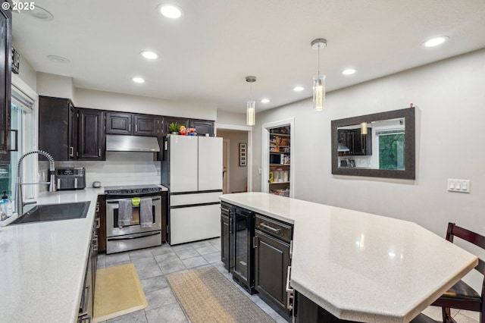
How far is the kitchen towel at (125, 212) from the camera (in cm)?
359.8
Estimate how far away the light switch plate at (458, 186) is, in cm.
244.7
